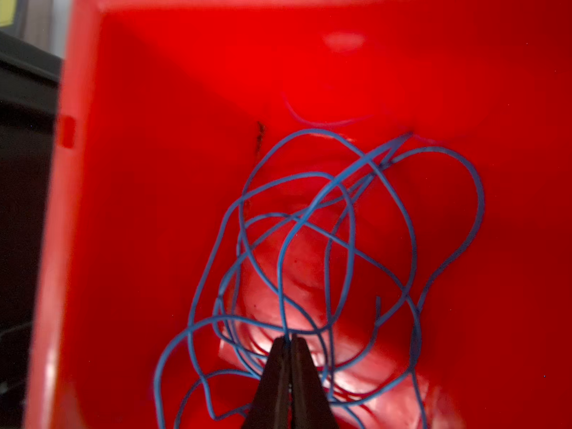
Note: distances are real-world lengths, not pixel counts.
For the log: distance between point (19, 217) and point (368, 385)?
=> 15.1 centimetres
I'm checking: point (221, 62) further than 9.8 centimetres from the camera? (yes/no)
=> no
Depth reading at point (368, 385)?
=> 10.5 centimetres
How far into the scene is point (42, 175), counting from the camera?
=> 9.7 centimetres
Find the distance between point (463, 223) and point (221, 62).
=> 9.8 centimetres
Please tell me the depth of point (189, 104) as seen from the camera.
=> 6.9 centimetres
